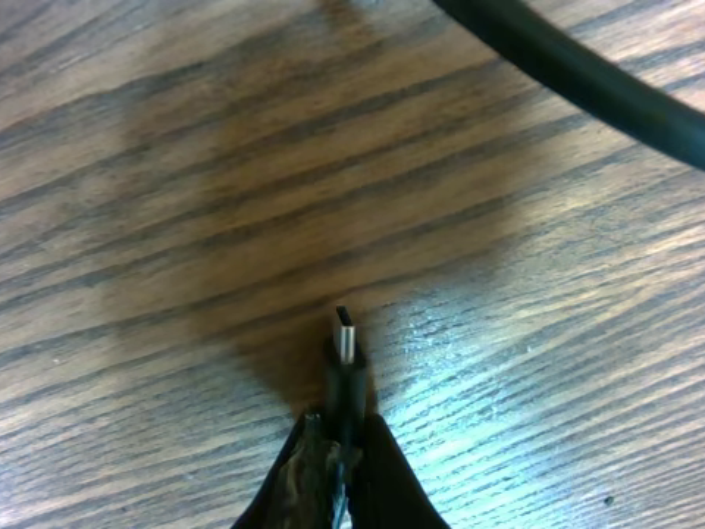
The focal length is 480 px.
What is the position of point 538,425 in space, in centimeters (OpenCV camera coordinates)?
(4.0, 3.5, 10.2)

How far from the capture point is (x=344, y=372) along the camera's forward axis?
0.291 ft

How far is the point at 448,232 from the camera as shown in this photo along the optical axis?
0.275 feet

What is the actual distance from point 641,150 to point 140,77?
0.08 meters

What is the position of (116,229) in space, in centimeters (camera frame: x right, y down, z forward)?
(-4.0, -0.6, 8.1)

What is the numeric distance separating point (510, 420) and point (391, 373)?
0.095ft

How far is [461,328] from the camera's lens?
0.09 meters

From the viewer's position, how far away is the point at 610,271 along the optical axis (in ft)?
0.29

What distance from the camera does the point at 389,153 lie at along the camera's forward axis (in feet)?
0.26

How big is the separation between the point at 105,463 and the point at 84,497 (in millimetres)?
12

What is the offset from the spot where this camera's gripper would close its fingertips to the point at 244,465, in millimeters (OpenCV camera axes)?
(-24, 9, 8)

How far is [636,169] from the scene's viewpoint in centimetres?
8.1

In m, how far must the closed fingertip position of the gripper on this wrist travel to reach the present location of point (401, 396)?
0.01

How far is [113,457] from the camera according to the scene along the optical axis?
10.0cm

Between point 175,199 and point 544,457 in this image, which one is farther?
point 544,457

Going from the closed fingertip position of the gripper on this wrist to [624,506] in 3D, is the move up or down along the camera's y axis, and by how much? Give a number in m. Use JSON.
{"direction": "down", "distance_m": 0.023}

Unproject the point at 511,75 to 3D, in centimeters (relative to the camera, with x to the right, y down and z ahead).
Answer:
(2.5, -2.9, 7.4)

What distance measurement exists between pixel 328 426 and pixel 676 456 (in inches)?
3.21

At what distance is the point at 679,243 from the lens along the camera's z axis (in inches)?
3.40

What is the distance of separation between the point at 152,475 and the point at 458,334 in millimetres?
72

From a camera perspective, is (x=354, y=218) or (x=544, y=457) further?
(x=544, y=457)

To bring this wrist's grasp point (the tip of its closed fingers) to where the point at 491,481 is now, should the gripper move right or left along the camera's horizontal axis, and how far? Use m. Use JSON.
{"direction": "right", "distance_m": 0.031}

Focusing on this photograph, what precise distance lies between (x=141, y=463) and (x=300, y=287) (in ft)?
0.18

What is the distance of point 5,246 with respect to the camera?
81 millimetres

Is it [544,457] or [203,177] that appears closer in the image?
[203,177]
